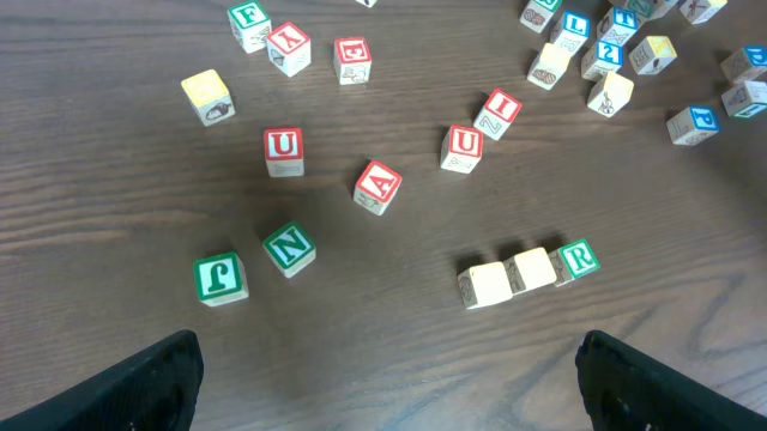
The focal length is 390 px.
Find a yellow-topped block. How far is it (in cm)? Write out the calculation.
Position in the image: (206, 89)
Endpoints: (188, 95), (221, 80)
Size in pixels = sqrt((221 - 188)^2 + (95 - 80)^2) = 36 px
Actual size ≈ 3.0 cm
Depth = focal length * actual size / size in pixels = 390 * 3.0 / 36 = 32.5 cm
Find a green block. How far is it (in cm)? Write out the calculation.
Position in the image: (291, 250)
Endpoints: (273, 262), (308, 236)
Size in pixels = sqrt((308 - 273)^2 + (262 - 236)^2) = 44 px
Actual size ≈ 3.1 cm
Depth = focal length * actual size / size in pixels = 390 * 3.1 / 44 = 27.5 cm
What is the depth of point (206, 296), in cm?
26.7
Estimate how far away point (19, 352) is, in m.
0.26
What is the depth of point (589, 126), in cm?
41.9
